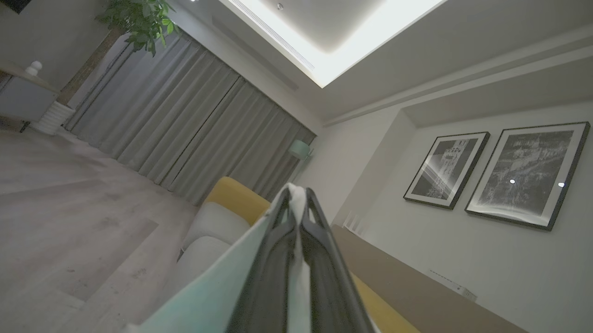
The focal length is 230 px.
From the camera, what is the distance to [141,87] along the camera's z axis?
10.144ft

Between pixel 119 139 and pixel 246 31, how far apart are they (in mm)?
2280

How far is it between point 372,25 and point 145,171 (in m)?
3.31

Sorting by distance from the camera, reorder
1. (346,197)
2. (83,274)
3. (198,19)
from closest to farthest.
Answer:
(83,274), (346,197), (198,19)

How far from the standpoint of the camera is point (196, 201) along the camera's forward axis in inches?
133.72

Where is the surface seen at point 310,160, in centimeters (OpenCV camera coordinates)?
(21.4, -24.9, 350.8)

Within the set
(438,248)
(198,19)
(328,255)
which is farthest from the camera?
(198,19)

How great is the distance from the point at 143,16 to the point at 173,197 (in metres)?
2.13

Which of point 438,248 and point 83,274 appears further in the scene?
point 438,248

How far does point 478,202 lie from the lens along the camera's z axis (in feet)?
4.33

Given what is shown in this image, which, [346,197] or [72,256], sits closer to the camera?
[72,256]

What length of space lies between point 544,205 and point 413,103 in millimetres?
1319

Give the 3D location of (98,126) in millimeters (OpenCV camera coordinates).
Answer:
(-2662, -679, 2955)

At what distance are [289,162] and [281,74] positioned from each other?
138.0cm

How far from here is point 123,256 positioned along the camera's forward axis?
1.33 m

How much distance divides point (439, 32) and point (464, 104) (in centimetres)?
57.3

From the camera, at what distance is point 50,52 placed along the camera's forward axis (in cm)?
202.3

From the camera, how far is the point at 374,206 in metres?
2.07

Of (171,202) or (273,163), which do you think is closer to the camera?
(171,202)

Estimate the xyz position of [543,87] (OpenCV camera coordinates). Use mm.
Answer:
(1465, -530, 1255)

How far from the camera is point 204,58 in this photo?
3334mm

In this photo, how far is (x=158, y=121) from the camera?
10.458ft

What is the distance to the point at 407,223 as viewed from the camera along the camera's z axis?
1663 millimetres
